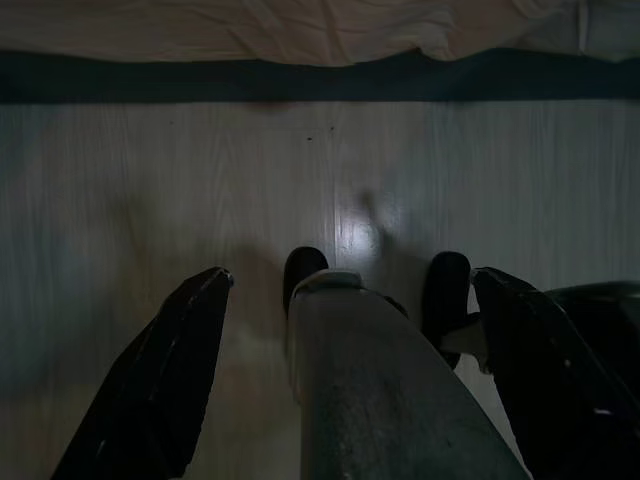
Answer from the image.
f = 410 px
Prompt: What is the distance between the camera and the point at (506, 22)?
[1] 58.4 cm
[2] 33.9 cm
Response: 2

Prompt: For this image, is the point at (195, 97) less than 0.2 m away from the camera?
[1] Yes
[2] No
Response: 2

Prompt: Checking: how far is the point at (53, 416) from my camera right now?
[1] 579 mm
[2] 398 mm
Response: 1

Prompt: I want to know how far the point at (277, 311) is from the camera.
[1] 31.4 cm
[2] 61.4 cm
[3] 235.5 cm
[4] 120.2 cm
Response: 2

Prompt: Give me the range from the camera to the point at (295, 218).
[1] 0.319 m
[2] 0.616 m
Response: 2

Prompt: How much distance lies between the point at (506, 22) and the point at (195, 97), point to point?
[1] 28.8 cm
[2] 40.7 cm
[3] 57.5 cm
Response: 2

